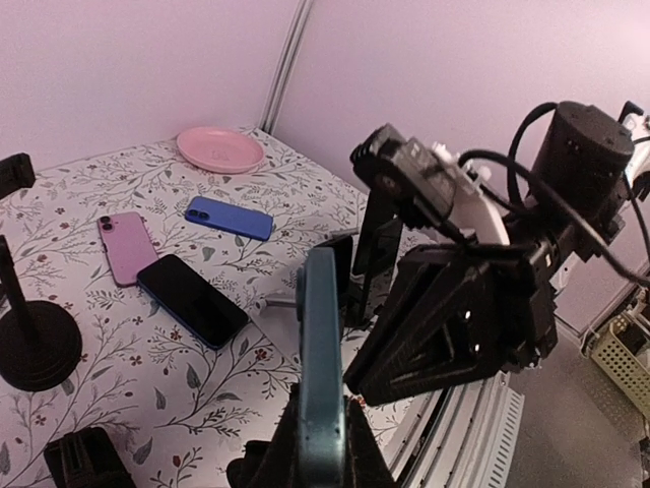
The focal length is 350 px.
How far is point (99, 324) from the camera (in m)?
0.336
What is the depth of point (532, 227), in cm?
19.1
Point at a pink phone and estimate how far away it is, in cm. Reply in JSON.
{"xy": [129, 249], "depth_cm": 43.2}
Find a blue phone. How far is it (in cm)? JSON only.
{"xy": [226, 218], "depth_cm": 56.4}
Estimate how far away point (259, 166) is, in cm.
75.6
